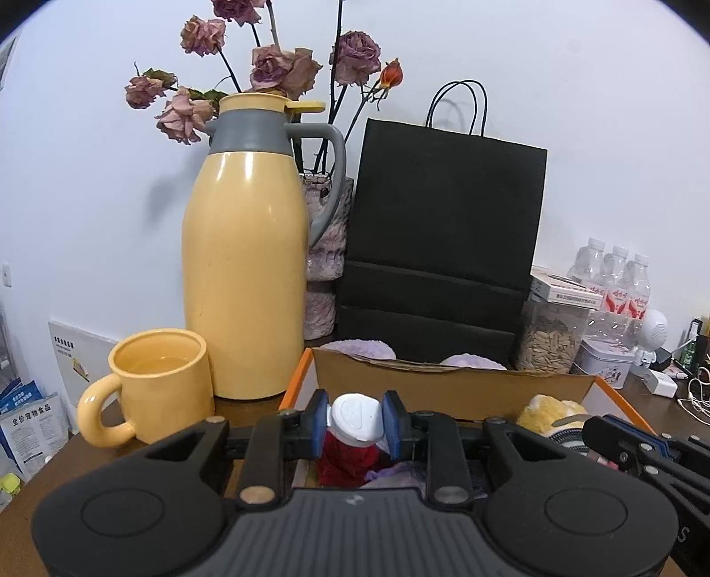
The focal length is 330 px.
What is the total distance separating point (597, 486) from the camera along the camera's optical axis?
5.0cm

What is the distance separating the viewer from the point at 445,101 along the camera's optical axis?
43.3 centimetres

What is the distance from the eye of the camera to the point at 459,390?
0.31 m

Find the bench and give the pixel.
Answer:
[40, 480]

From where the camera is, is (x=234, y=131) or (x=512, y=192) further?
(x=512, y=192)

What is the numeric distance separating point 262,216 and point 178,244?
15.95 inches

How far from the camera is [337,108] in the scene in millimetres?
340

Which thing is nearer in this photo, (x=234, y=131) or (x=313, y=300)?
(x=234, y=131)

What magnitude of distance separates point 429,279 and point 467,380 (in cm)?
16.8

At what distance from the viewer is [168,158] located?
1.708 feet

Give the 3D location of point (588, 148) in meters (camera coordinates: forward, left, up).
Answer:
(0.412, -0.410, 0.302)

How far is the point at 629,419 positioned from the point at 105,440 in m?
0.48

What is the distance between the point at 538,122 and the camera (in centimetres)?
41.6

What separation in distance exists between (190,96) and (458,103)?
0.40m

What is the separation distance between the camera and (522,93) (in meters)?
0.40

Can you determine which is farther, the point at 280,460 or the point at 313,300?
the point at 313,300

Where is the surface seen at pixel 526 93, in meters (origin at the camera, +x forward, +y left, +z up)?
(0.400, -0.287, 0.382)

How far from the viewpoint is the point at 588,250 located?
45.7 cm
